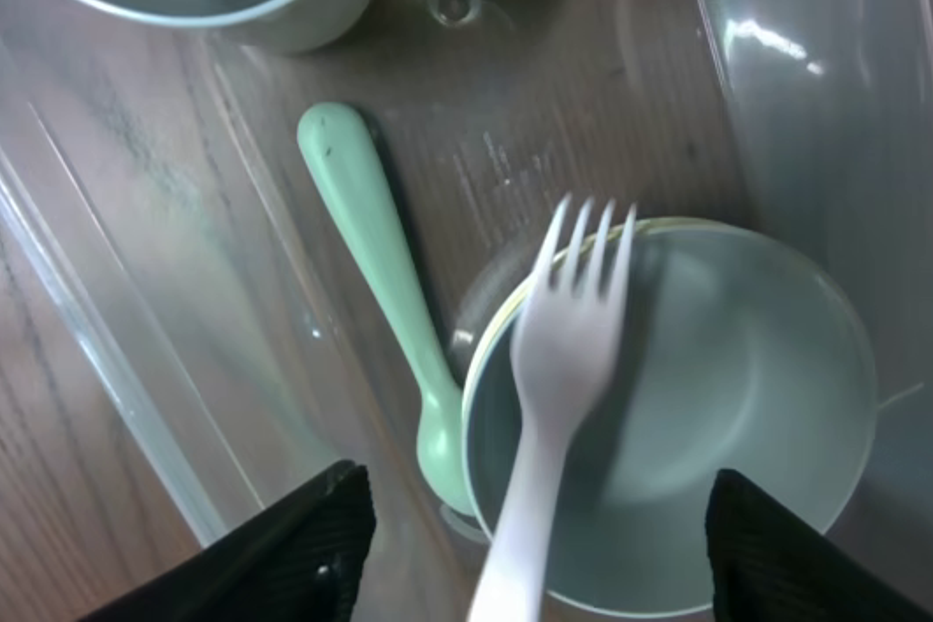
Question: In the gripper's own coordinates, how far up or down is the fork from its approach axis in millimeters? A rough figure will do.
Answer: up by 6 mm

Question: In the gripper's own coordinates, how far up or down is the container at 789,113 from its approach axis in millimeters? A rough figure will do.
Answer: up by 48 mm

Question: How far must the arm move sideways so the gripper is aligned with the fork in millimeters? A rough figure will do.
Answer: right by 9 mm

Question: Could you work out how far sideways the hand must move to line up with the container at 789,113 in millimeters? A rough figure will do.
Answer: right by 94 mm

Question: Is the gripper going to be short of the fork even after moving 100 mm in the direction it points?
Answer: nope

